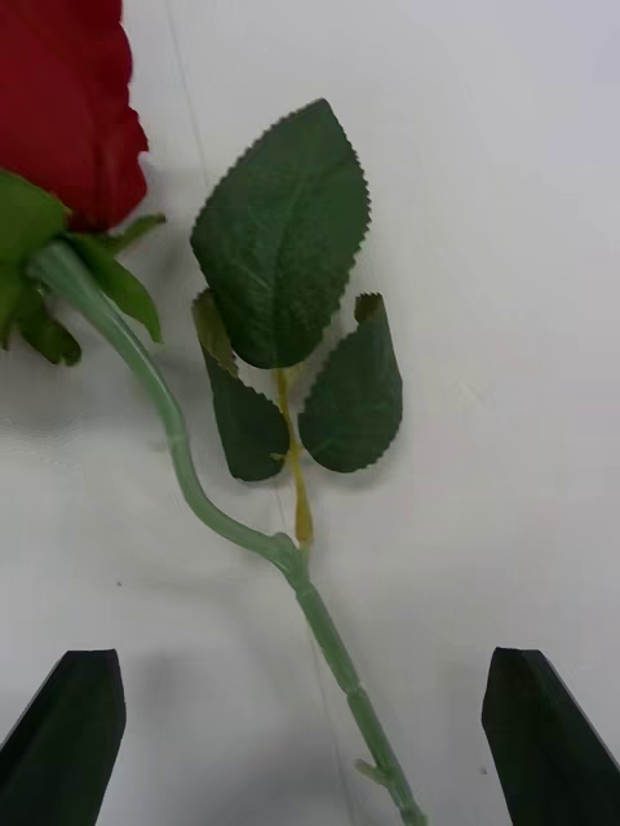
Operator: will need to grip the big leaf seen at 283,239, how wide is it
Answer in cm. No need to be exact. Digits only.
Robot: 4
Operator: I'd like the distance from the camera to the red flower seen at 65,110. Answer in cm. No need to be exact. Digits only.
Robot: 9
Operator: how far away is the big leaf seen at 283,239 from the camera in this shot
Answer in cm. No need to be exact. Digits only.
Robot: 12
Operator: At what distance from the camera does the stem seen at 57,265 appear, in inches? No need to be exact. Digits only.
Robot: 4
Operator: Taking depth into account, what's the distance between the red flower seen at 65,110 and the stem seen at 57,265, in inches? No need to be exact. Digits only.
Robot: 1
